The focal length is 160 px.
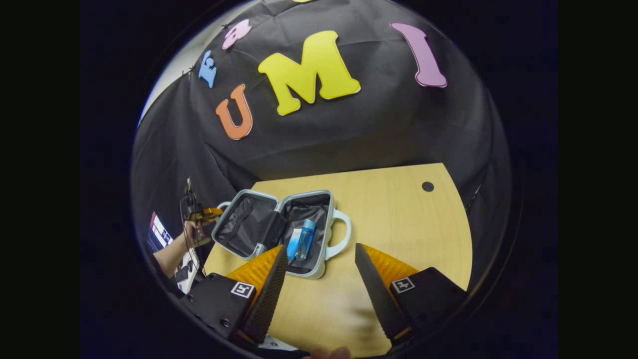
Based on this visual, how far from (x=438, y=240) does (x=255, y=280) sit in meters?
0.503

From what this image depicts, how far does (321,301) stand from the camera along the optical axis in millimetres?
365

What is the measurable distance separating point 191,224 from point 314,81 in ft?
2.357

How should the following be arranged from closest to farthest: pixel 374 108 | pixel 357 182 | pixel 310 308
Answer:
pixel 310 308, pixel 374 108, pixel 357 182

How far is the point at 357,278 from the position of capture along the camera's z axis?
39.0 centimetres

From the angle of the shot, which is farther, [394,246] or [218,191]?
[218,191]

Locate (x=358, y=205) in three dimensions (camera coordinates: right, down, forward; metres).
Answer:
(0.156, 0.043, 0.590)

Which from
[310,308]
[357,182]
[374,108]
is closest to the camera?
[310,308]

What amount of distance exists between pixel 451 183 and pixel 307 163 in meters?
0.657

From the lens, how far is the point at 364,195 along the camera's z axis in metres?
0.616

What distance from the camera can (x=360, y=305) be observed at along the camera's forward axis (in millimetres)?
321

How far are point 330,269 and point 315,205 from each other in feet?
0.856

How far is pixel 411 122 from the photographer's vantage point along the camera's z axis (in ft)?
1.638

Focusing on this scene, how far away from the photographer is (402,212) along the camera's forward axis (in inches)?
19.49

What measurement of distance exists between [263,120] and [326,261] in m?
0.691

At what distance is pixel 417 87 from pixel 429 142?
0.270 meters

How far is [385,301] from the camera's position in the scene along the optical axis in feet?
0.226

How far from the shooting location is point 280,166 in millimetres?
811

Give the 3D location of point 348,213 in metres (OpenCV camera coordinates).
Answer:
(0.118, 0.076, 0.580)

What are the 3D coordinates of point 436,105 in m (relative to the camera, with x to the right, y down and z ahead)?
(0.461, -0.386, 0.404)

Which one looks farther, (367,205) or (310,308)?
(367,205)

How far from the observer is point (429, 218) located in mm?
434
